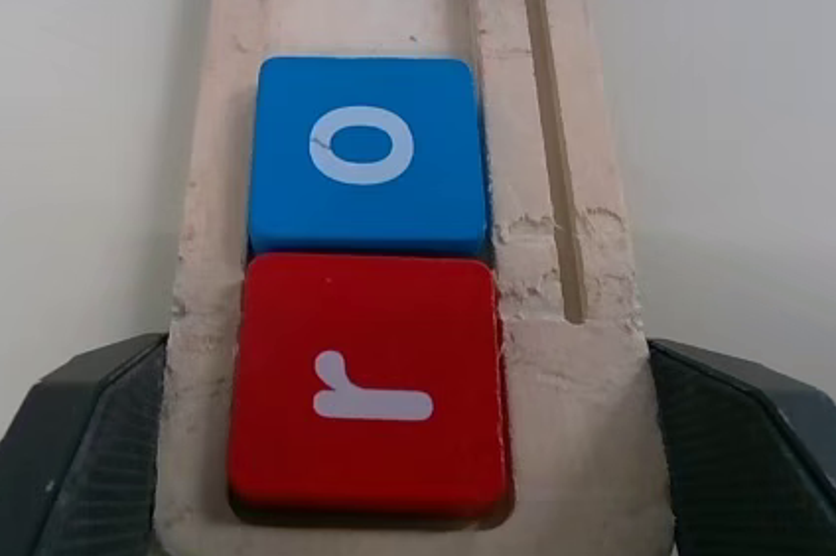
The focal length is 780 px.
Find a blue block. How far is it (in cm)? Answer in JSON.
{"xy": [365, 142], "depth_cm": 10.5}
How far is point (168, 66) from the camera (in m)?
0.136
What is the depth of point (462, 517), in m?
0.088
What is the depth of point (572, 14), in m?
0.123
